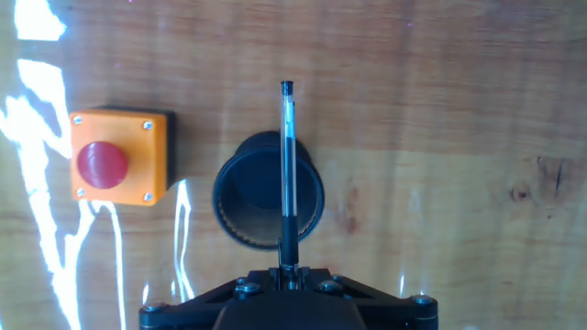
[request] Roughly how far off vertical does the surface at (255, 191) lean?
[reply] ~89 degrees
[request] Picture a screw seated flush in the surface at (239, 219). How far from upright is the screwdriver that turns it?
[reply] ~86 degrees
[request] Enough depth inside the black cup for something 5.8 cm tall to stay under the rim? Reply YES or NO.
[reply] YES
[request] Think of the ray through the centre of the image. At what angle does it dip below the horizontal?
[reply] ~76 degrees
